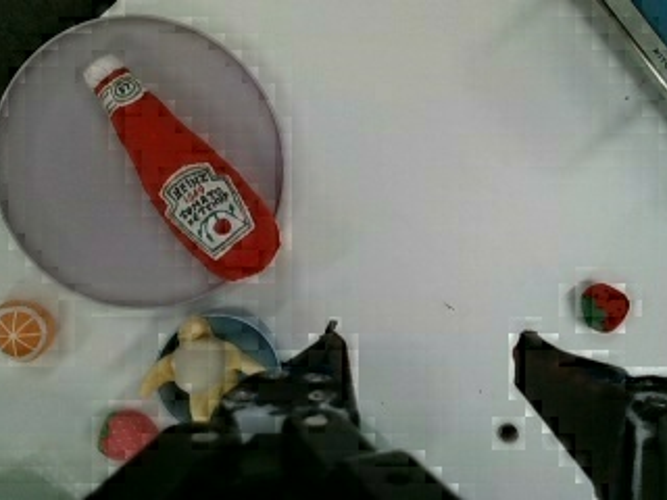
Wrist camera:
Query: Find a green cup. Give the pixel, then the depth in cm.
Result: I can't find the green cup in this picture.
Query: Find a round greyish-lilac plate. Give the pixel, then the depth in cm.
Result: (55,219), 52.8 cm
